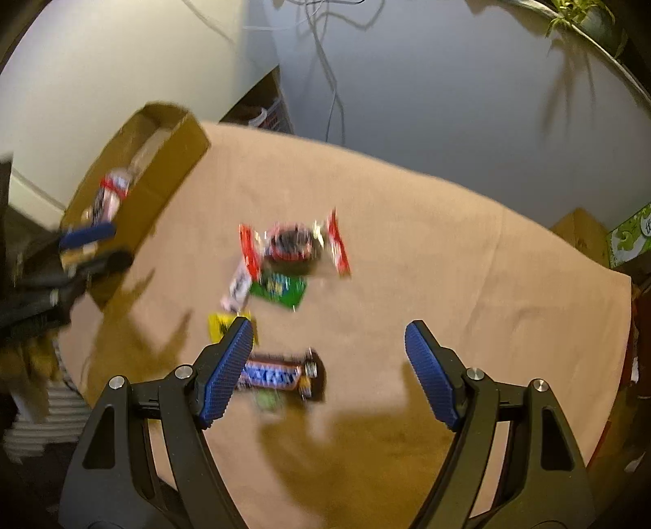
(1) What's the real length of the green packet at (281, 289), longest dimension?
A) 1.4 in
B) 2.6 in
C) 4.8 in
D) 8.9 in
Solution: A
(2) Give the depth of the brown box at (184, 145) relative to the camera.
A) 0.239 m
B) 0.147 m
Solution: A
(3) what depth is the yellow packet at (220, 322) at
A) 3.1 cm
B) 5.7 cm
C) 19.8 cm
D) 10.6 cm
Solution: C
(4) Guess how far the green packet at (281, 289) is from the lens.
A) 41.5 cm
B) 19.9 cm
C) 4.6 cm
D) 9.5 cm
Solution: B
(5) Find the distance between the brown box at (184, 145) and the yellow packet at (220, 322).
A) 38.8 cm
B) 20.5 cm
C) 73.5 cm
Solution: B
